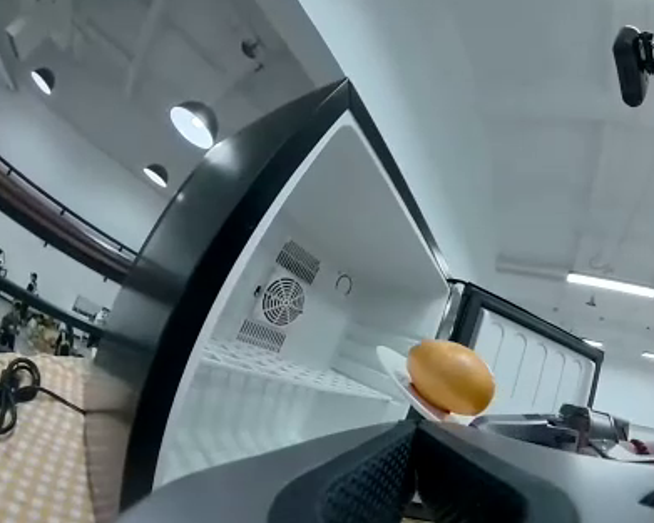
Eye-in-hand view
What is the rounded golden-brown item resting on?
A white plate

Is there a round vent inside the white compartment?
Yes, there is a round vent on its back wall.

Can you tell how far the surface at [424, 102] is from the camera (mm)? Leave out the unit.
1692

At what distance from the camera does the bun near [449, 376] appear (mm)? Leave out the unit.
208

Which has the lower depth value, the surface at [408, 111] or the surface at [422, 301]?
surface at [422, 301]

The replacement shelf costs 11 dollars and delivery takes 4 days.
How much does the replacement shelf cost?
The replacement shelf costs 11 dollars.

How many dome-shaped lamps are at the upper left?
Three lamps

